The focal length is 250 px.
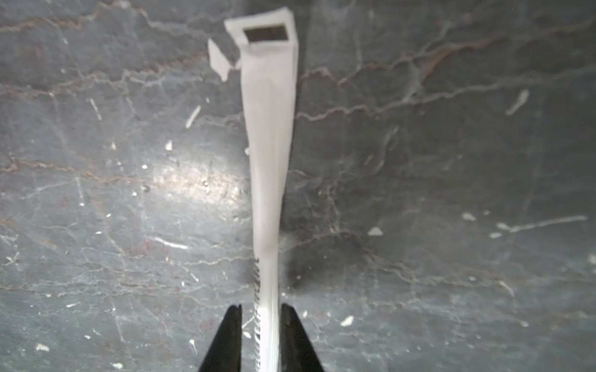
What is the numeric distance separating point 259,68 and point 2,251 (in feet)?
0.485

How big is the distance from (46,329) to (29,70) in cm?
14.8

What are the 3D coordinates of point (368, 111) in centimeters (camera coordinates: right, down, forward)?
(1.8, -1.8, 6.9)

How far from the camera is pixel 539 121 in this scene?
0.070 meters

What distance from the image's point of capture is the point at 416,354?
0.391 ft

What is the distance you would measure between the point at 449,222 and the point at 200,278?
0.093 meters

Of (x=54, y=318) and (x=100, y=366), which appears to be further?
(x=100, y=366)

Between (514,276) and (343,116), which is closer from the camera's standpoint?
(343,116)

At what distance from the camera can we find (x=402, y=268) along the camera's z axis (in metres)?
0.096

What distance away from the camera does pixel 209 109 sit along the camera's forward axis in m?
0.069

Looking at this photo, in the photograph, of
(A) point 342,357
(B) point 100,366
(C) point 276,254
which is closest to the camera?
(C) point 276,254

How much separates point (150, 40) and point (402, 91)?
66 mm

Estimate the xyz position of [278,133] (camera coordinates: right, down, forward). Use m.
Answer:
(-0.006, -0.014, 0.072)

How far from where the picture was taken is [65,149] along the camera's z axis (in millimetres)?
76

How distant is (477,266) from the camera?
0.307 ft

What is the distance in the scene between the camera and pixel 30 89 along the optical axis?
6.6cm

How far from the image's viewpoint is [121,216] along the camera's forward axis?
0.293 ft

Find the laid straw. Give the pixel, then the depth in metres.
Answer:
(270, 142), 0.073 metres
